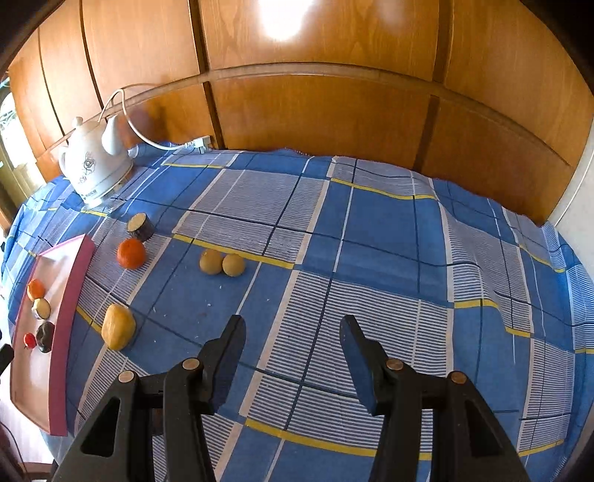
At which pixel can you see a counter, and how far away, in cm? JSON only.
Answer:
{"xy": [371, 229], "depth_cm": 25.9}

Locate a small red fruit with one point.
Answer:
(29, 339)

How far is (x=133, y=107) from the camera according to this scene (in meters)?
0.354

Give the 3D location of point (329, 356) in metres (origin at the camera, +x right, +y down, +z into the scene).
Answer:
(0.032, 0.083, 0.180)

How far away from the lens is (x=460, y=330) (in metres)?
0.177

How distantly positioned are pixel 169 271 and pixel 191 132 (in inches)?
13.22

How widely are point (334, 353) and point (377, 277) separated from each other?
0.296ft

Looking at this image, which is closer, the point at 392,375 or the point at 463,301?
the point at 392,375

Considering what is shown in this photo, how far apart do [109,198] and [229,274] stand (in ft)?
1.180

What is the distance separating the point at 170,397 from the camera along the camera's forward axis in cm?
5.4

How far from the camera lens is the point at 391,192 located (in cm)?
29.7

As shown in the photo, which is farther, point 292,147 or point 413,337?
point 292,147

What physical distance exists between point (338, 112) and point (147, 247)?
35.0cm

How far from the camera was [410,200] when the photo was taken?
11.17 inches

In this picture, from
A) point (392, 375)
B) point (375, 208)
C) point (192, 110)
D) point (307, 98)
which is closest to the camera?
point (392, 375)

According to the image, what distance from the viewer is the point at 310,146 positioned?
0.373 m

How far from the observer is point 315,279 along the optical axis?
22.5 cm

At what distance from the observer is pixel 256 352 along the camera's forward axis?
18.5 centimetres

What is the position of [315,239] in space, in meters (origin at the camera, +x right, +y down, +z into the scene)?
(0.026, -0.022, 0.253)
